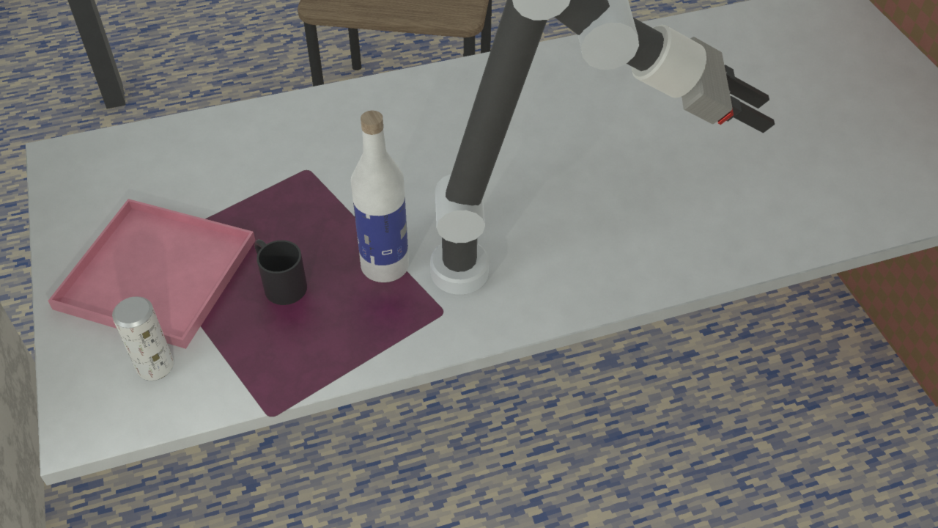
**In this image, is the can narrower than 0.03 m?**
no

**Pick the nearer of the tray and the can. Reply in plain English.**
The can is closer.

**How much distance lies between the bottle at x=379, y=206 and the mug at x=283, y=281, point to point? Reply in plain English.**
0.2 m or so.

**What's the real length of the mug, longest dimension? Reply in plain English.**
Around 0.1 m long.

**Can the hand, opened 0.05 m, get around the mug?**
no

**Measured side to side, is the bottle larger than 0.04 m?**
yes

